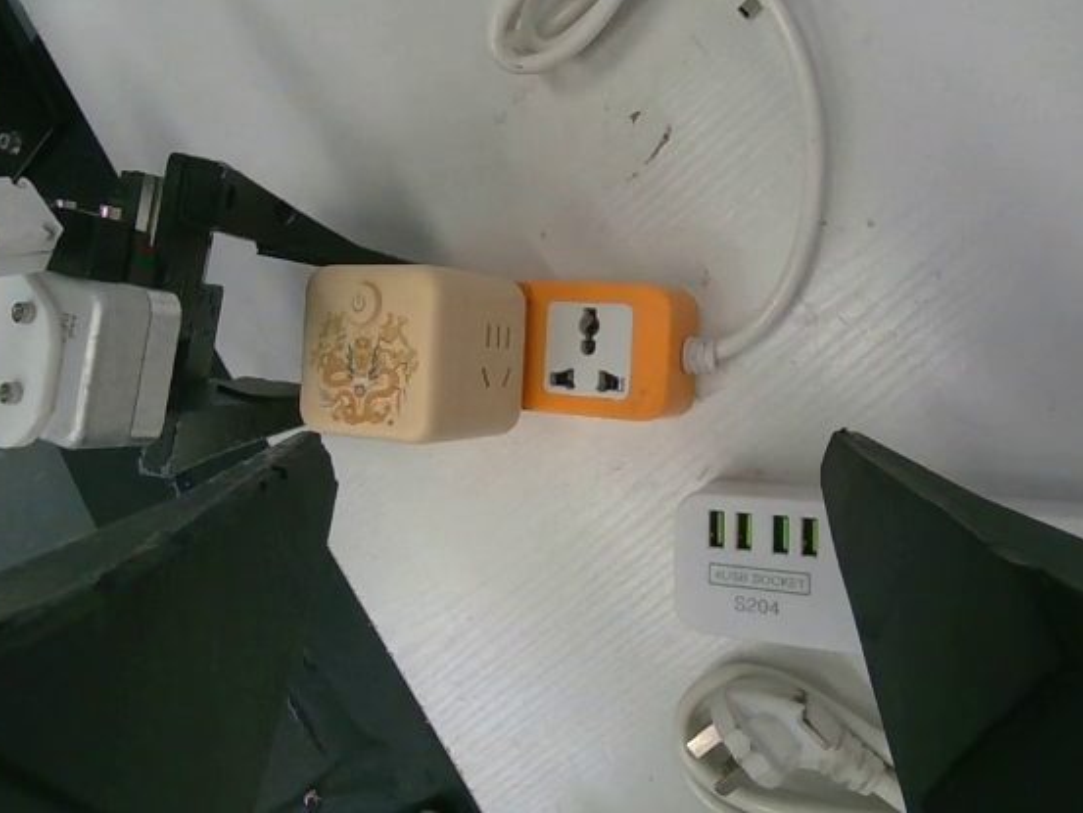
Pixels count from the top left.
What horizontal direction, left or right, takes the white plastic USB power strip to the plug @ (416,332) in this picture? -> Left
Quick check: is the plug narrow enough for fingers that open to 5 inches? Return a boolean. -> True
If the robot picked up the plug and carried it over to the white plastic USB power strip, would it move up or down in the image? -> Down
